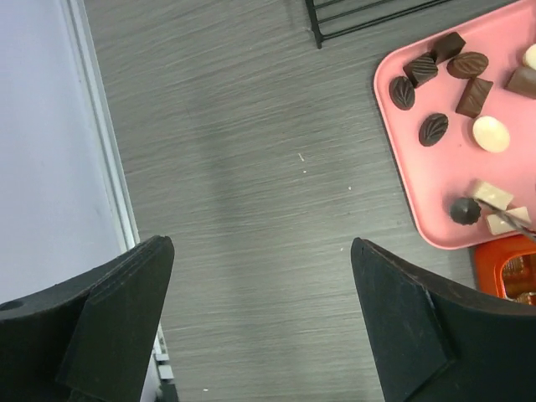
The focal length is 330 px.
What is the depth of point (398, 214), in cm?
37.1
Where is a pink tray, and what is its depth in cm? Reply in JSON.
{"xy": [438, 173], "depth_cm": 35.3}
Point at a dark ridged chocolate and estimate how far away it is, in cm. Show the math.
Pixel: (400, 88)
Edges: (394, 78), (409, 108)
Span in the image = √((409 − 394)² + (108 − 78)²) = 34 px
Real span ≈ 3.5 cm
Depth = focal length × real span ÷ span in the image = 330 × 3.5 ÷ 34 = 34.0 cm
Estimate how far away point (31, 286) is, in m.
0.371
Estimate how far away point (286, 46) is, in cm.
37.7
